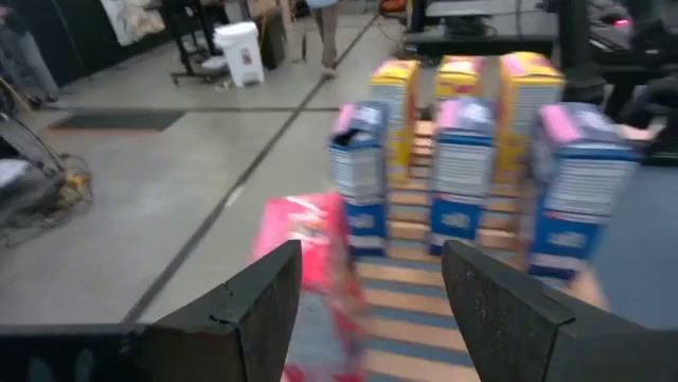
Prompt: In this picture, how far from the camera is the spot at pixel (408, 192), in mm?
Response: 389

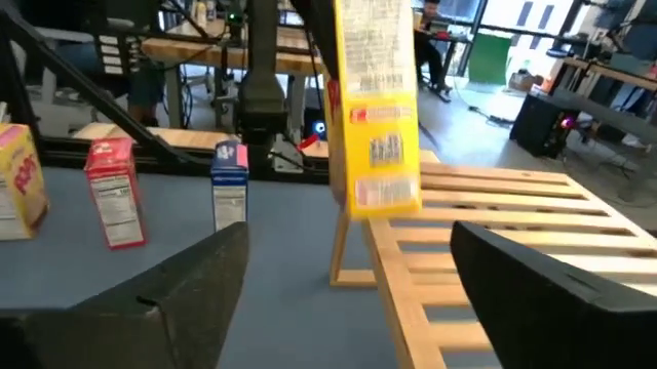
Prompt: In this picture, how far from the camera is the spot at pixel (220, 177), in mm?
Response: 374

